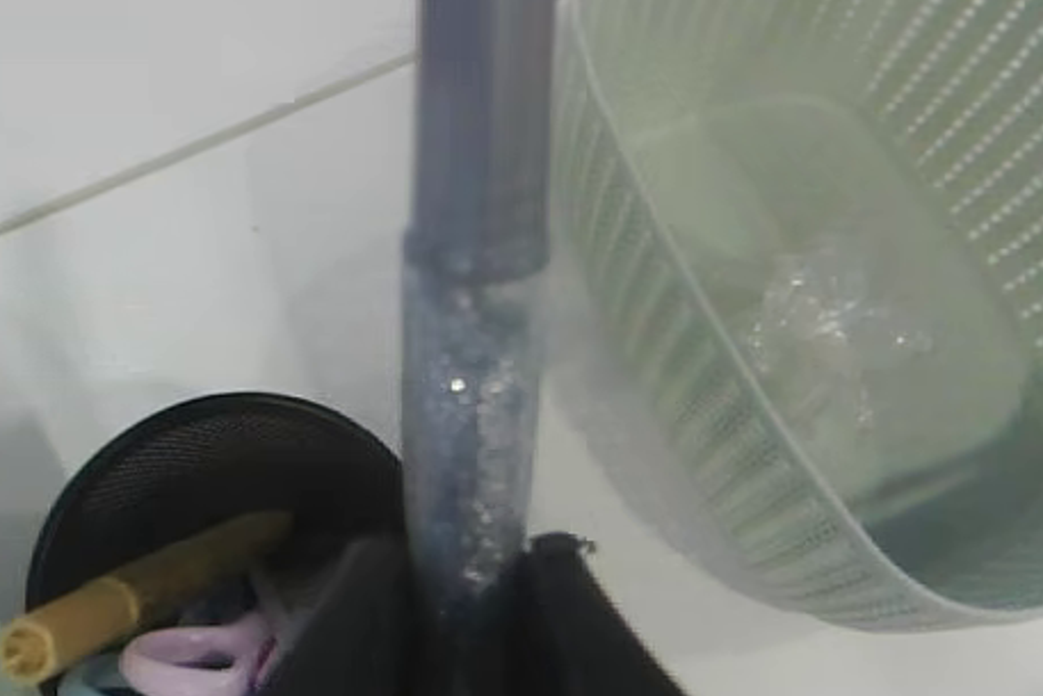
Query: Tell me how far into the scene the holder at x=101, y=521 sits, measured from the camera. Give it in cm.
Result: 23.8 cm.
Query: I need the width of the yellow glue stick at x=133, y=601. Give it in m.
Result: 0.012 m.
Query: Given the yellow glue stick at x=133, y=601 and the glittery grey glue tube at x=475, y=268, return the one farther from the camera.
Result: The yellow glue stick.
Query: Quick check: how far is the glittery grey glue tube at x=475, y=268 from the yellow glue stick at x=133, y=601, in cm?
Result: 15.7 cm.
